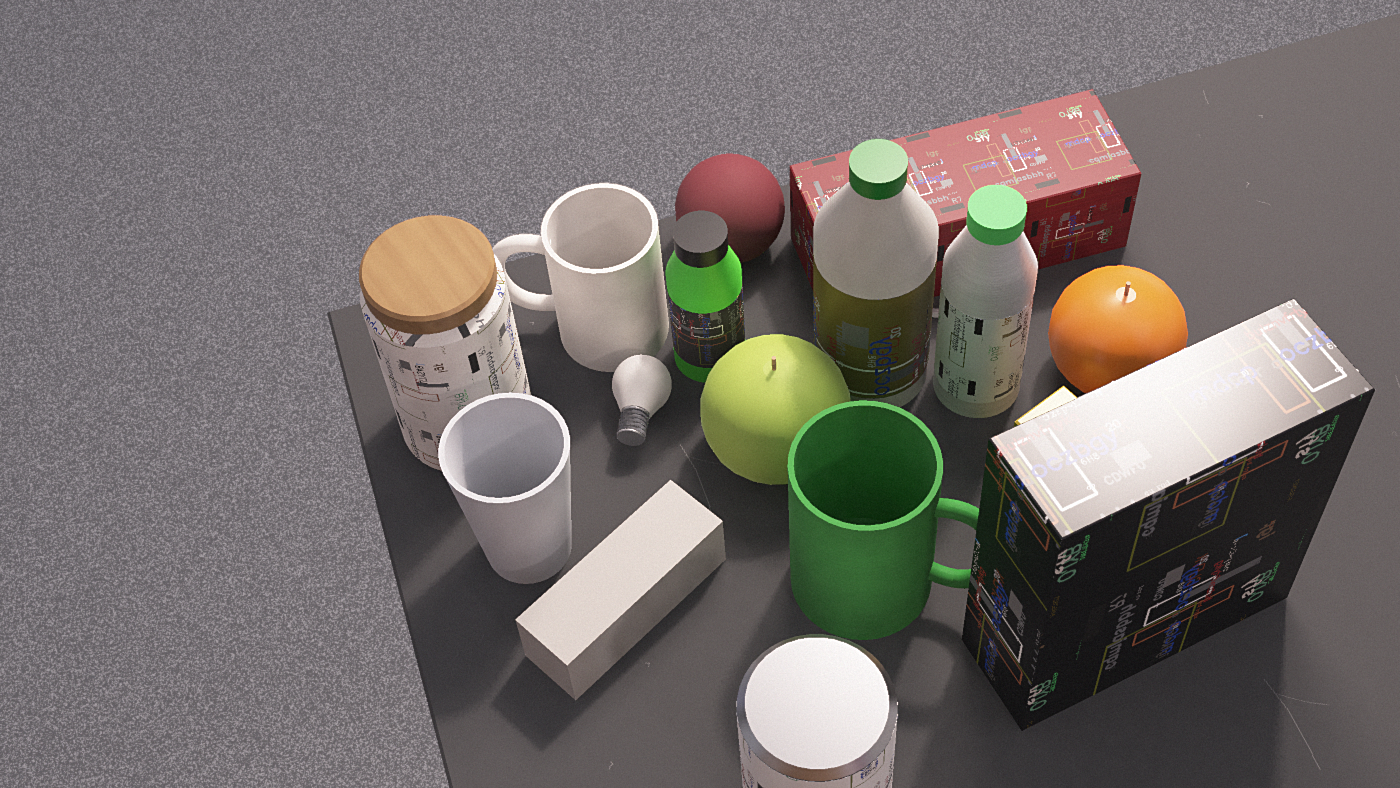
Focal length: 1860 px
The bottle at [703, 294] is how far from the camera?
40.4 inches
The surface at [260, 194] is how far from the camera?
94.9 inches
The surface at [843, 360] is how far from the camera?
40.9 inches
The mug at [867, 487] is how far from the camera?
39.5 inches
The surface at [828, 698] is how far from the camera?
33.5 inches
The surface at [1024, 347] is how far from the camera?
40.7 inches
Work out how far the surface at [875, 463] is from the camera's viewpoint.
38.7 inches
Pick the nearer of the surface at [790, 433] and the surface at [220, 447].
the surface at [790, 433]
